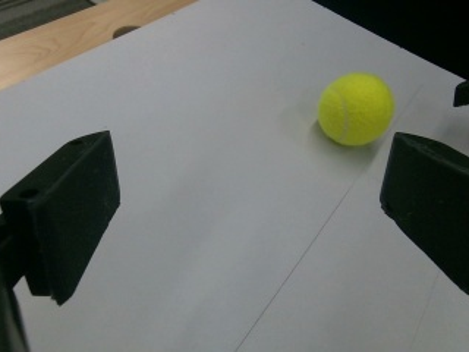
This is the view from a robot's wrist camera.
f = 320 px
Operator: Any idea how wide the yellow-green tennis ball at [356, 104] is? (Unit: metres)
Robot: Looks like 0.063 m.
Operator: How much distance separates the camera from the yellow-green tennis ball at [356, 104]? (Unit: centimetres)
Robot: Roughly 27.0 cm from the viewpoint.
